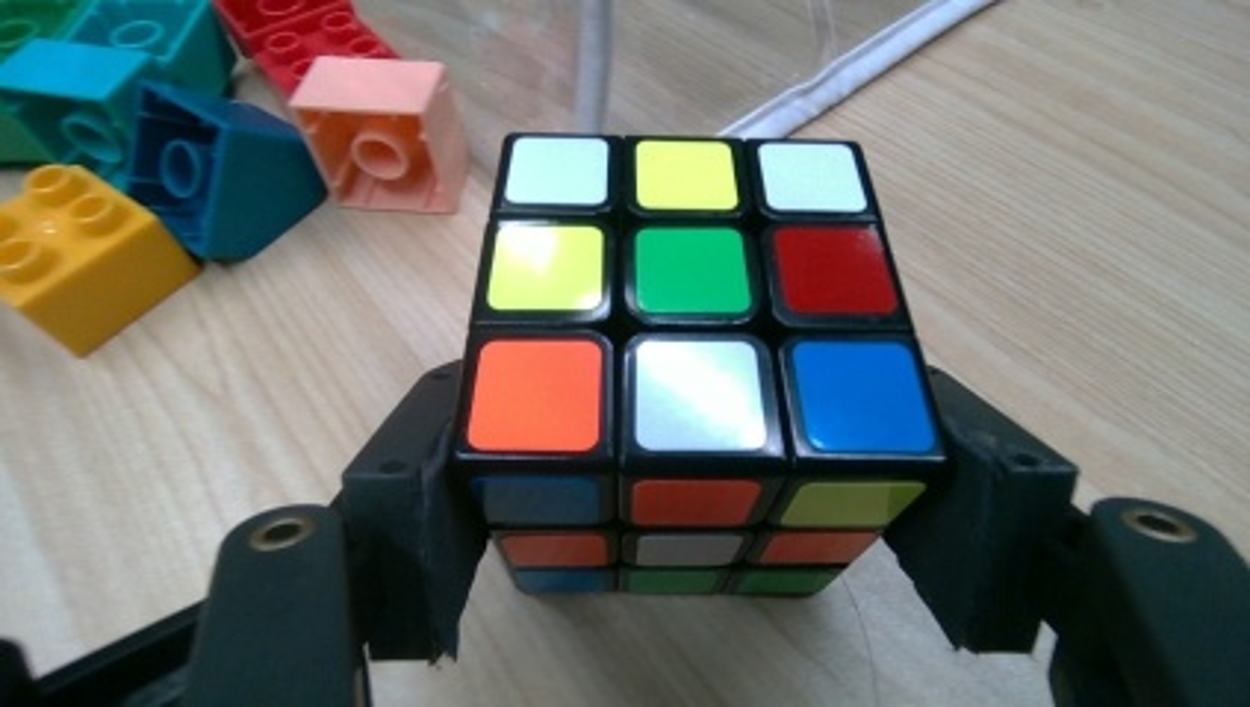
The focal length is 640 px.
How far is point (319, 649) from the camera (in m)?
0.049
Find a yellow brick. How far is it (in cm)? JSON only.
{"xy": [92, 257], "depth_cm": 13.5}
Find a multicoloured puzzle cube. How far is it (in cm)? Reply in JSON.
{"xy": [700, 434], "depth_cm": 6.6}
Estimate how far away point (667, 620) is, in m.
0.114
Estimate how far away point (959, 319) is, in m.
0.151
